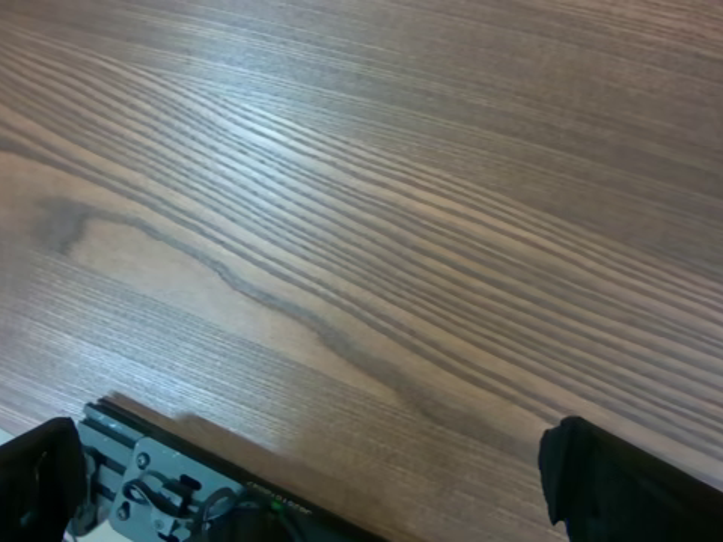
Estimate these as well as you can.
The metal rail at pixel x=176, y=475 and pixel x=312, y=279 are 6.2 in apart.
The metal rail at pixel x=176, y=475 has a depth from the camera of 12.2 in.
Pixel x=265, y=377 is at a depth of 13.0 in.
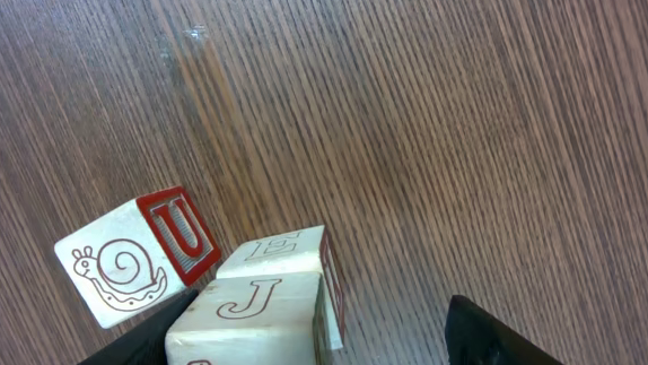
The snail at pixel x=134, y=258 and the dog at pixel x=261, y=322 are 2.1 in apart.
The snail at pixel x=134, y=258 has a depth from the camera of 4.1 in.
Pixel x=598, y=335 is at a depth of 5.1 in.
